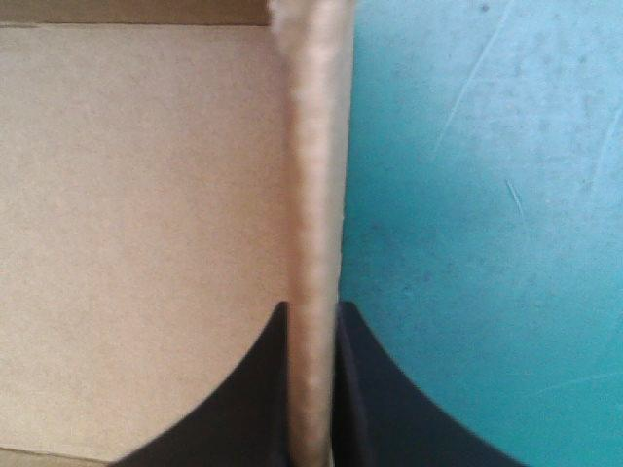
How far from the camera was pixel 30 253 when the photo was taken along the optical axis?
0.181 meters

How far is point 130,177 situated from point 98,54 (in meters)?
0.040

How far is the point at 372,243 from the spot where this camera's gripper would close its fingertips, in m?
0.050

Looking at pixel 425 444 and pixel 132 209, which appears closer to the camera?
pixel 425 444

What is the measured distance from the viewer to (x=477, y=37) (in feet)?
0.458

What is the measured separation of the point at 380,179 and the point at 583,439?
0.391 ft

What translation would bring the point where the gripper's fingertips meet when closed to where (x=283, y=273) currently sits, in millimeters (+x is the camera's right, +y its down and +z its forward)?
(-11, -10, 47)

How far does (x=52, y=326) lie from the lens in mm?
190

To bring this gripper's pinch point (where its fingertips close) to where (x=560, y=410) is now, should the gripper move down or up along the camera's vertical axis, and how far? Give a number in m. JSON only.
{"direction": "down", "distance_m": 0.038}

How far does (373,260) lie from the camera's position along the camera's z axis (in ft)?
0.540

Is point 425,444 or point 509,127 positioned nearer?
point 425,444

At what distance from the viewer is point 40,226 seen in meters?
0.177

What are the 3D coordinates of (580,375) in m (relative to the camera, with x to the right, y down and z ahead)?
(0.092, 0.056, 0.165)

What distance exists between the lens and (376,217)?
0.525 ft

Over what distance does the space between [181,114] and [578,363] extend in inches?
6.17

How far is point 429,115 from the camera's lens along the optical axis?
0.148 meters

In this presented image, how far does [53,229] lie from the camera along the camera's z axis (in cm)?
17.6

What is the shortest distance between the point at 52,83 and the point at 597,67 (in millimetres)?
167

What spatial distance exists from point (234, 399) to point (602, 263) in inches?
5.11

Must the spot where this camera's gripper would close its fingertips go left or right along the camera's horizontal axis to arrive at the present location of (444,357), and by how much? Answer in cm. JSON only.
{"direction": "right", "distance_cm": 4.6}

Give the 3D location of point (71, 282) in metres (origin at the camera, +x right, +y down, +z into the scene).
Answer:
(-0.090, 0.027, 0.182)

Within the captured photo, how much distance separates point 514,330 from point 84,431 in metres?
0.177

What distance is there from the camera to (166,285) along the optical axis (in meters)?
0.177

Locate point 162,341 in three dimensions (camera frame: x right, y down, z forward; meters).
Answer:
(-0.057, 0.050, 0.185)

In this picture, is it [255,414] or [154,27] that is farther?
[154,27]
